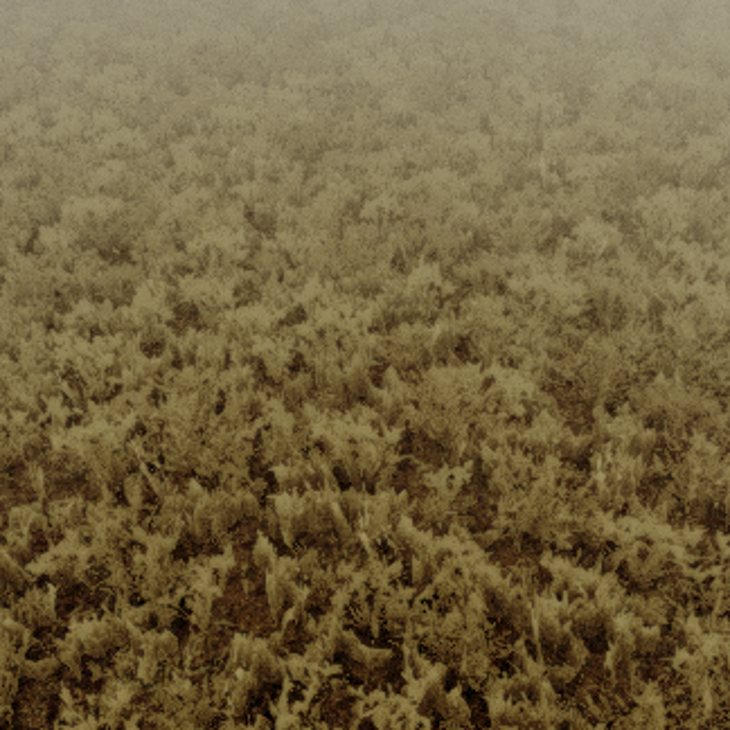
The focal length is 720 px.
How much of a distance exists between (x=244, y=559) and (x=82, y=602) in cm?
107

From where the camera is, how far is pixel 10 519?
5210 mm

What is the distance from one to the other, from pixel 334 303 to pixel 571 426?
2228mm

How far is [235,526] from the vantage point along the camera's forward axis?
5.36 m

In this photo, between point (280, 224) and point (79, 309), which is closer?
point (79, 309)

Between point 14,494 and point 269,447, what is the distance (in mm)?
1992

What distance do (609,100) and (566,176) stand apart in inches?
112

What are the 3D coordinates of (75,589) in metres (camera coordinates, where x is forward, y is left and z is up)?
(5.01, 1.94, -1.44)

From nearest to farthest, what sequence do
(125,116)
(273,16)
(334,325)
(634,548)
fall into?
1. (634,548)
2. (334,325)
3. (125,116)
4. (273,16)

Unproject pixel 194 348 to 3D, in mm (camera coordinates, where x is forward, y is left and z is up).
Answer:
(6548, 1561, 186)

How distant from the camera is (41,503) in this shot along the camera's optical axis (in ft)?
17.7

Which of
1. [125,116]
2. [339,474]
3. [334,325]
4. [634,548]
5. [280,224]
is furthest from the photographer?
[125,116]

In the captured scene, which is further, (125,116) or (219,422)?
(125,116)

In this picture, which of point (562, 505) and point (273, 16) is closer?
point (562, 505)

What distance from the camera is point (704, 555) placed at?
5180mm

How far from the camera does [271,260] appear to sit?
24.8 feet

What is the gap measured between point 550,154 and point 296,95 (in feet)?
12.9

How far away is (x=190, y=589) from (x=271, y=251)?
412 cm

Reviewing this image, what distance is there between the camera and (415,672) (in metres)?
4.43

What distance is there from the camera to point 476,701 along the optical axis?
4.51 metres

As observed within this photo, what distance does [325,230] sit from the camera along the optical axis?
7.37 metres

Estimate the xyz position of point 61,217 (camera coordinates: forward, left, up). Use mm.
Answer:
(8485, 3755, 1832)

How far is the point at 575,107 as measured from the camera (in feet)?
33.5
